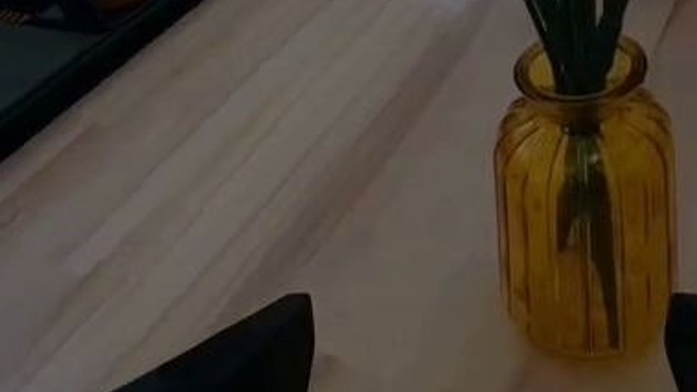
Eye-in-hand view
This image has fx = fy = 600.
L/R of the yellow vase at (x=585, y=199) w.r.t. gripper: right
the yellow vase at (x=585, y=199) distance to camera: 0.182 m
